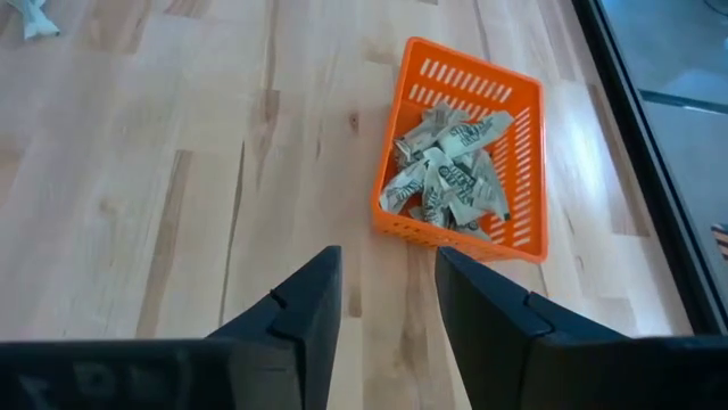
Now determine: the surface at (564, 34) or the surface at (719, 214), which is farther from the camera?
A. the surface at (719, 214) B. the surface at (564, 34)
A.

Depth comparison between the surface at (548, 328) and the surface at (149, 145): which is farther?
A. the surface at (548, 328) B. the surface at (149, 145)
B.

Along the viewing direction, how far away is the surface at (437, 379)?
A. 41 cm B. 8 cm C. 13 cm D. 23 cm
D.

Looking at this photo, is the surface at (462, 346) farther from the camera than the surface at (321, 34)?
A. No B. Yes
A.

